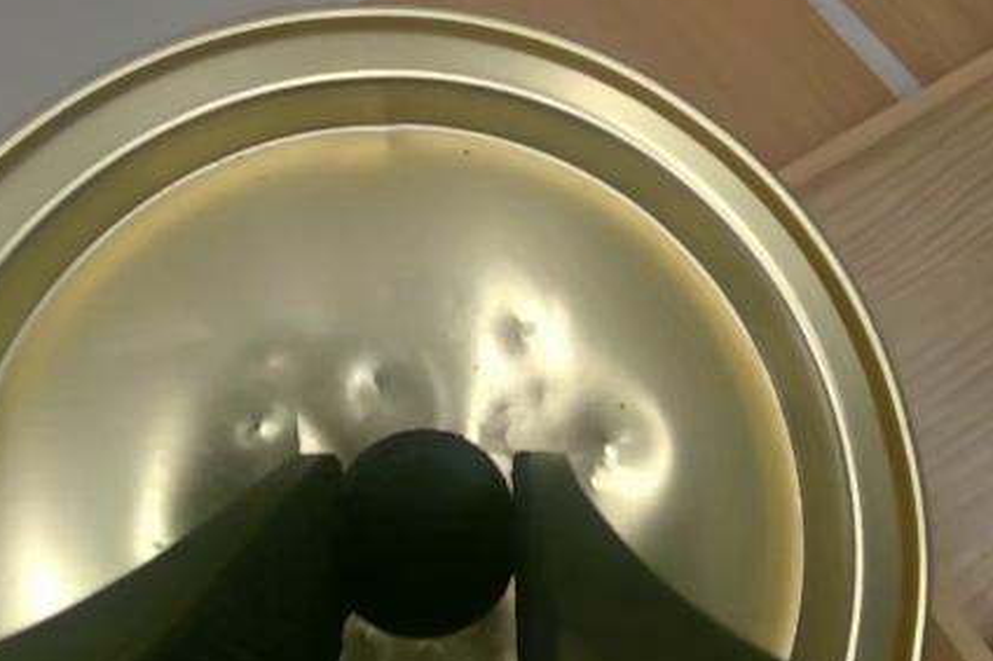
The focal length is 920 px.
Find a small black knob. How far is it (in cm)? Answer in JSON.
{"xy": [427, 502], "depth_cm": 11.9}
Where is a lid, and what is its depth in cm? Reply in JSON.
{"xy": [307, 233], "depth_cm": 14.8}
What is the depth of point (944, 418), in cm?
28.5
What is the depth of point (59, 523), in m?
0.133
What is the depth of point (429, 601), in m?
0.118
